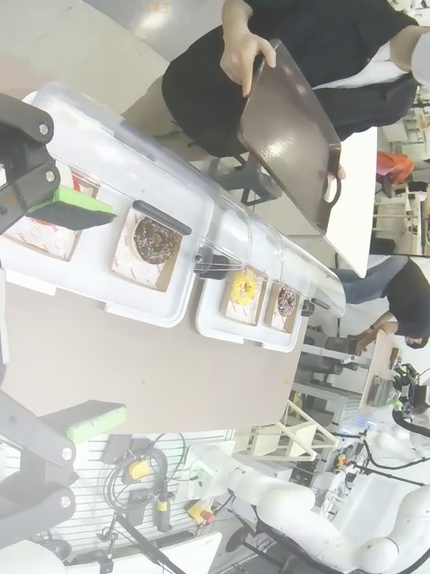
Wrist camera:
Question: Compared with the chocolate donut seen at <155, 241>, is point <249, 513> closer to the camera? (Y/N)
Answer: N.

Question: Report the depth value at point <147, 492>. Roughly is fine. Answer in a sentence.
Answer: I'd estimate 839mm.

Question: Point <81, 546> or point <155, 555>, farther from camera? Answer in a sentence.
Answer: Point <81, 546> is further.

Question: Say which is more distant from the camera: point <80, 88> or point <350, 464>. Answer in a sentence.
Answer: Point <350, 464> sits farther back.

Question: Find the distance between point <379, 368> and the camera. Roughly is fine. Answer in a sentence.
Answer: Point <379, 368> sits about 1964mm away.

